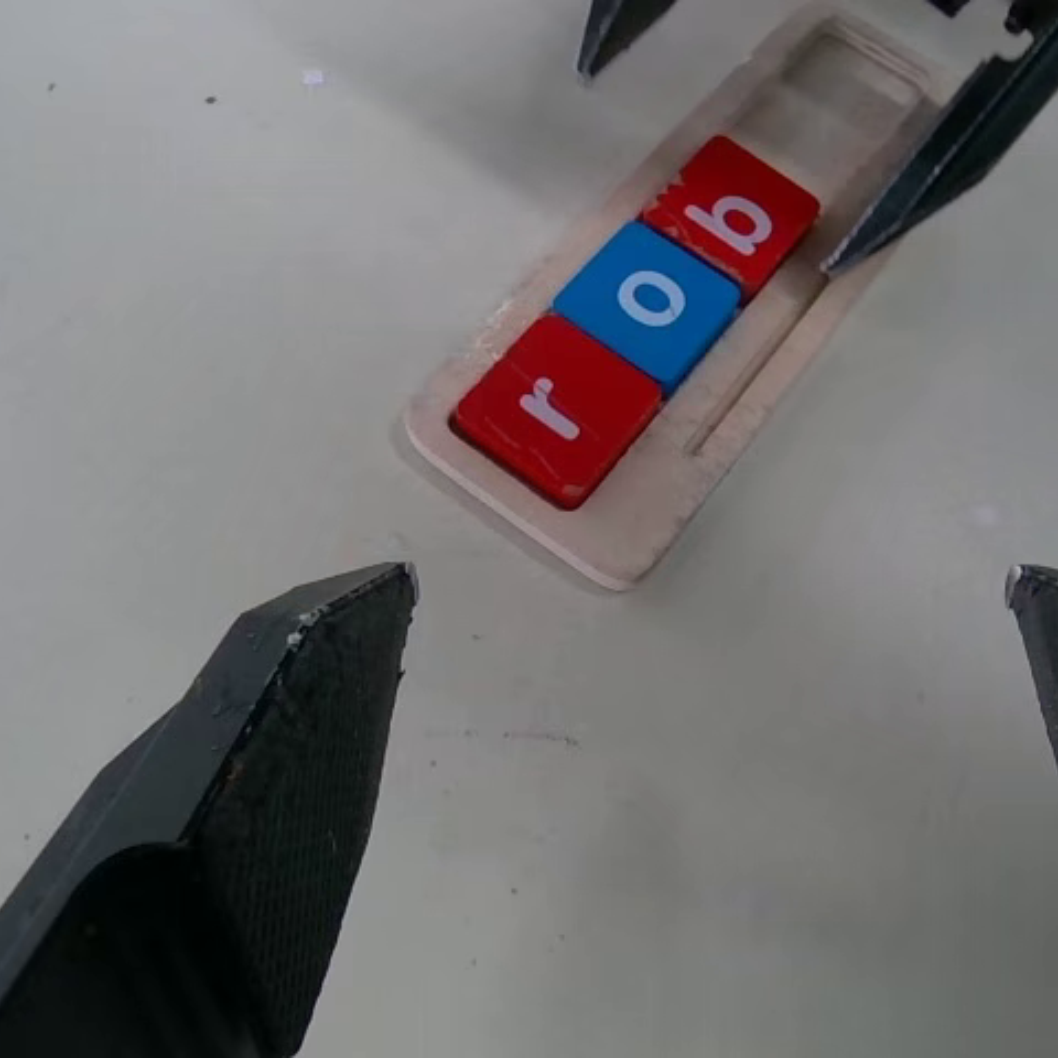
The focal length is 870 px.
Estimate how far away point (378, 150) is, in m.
0.203
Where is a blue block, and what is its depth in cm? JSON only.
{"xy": [646, 298], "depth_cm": 18.7}
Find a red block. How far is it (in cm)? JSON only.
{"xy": [730, 208], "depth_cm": 19.8}
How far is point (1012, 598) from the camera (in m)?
0.104
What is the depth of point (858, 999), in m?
0.149
